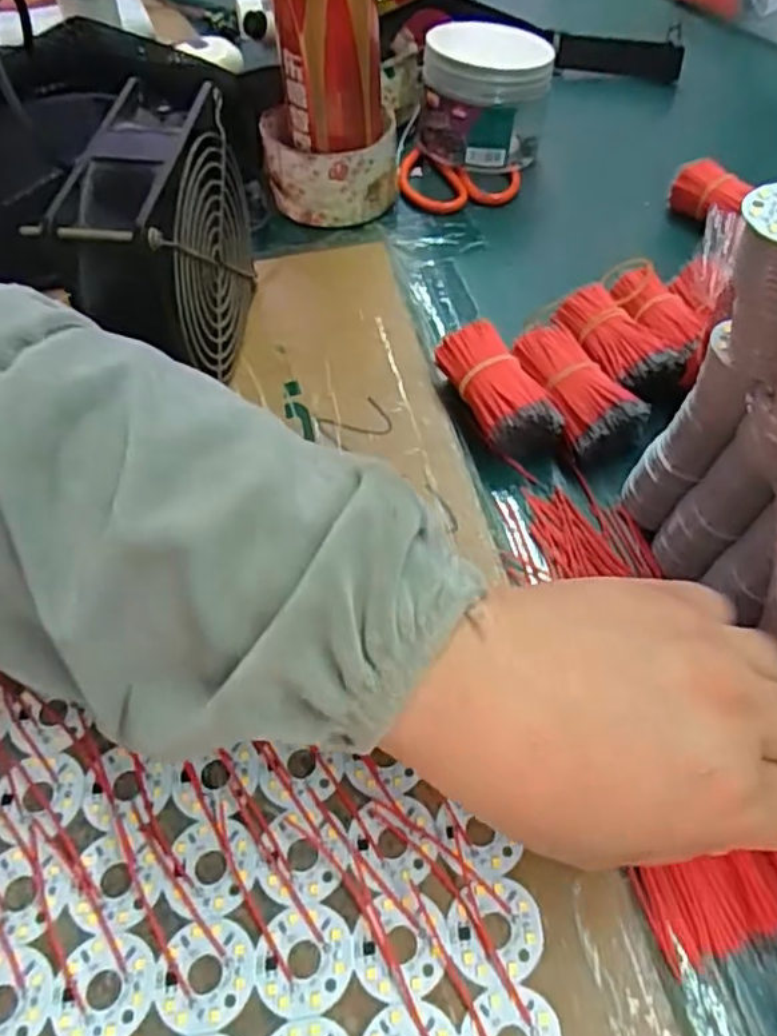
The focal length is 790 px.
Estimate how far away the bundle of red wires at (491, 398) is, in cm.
38.9
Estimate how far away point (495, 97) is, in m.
0.49
